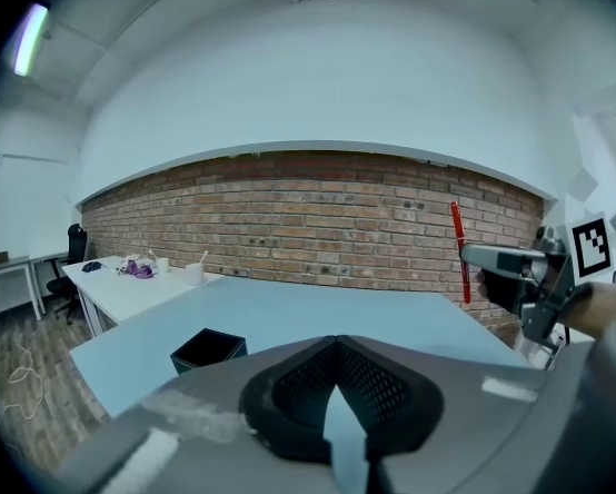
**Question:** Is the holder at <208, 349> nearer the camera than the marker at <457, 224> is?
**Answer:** nope

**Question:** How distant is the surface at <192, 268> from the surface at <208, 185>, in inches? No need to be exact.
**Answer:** 19 inches

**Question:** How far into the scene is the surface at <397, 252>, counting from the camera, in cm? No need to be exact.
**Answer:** 71 centimeters

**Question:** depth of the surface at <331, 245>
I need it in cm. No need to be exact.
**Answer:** 77 centimeters

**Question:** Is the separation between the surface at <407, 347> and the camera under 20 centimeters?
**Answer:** nope

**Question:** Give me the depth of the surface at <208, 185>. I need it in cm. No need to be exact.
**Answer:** 87 centimeters

